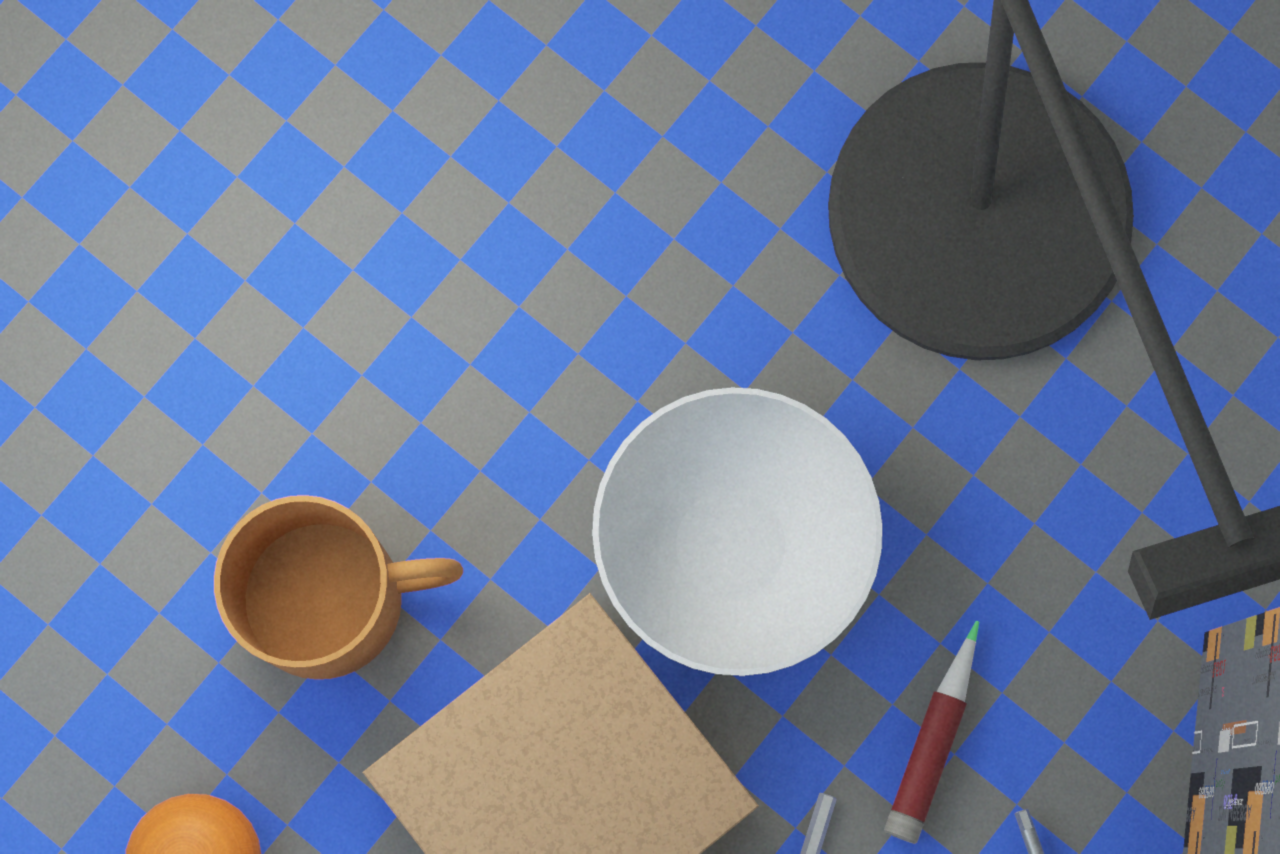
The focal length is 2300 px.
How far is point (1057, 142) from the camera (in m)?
1.282
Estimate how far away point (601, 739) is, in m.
1.172
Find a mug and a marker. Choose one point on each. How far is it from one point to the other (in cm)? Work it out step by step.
Mug: pixel (315, 586), depth ≈ 124.5 cm
Marker: pixel (932, 747), depth ≈ 122.2 cm
Difference across the image ≈ 34.1 cm
Depth difference = 124.5 − 122.2 = 2.3 cm
Distance = √(difference across the image² + depth difference²) = √(34.1² + 2.3²) = 34.2 cm
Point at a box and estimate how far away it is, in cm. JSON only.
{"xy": [563, 757], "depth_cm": 117.0}
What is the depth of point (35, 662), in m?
1.239
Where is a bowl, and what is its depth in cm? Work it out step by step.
Location: (737, 531)
Edge pixels: (593, 531), (881, 531)
Span in pixels = 881 − 593 = 288 px
True span ≈ 15.0 cm
Distance from the camera = focal length × true span / span in pixels = 2300 × 15.0 / 288 = 119.8 cm
